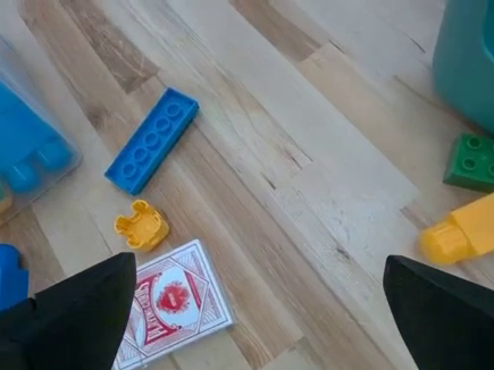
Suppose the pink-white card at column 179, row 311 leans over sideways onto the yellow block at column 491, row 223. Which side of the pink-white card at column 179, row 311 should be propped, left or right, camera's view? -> Right.
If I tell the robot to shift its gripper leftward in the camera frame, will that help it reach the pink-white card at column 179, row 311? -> Yes.
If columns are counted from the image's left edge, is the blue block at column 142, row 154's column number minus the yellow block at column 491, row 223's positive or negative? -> Negative.
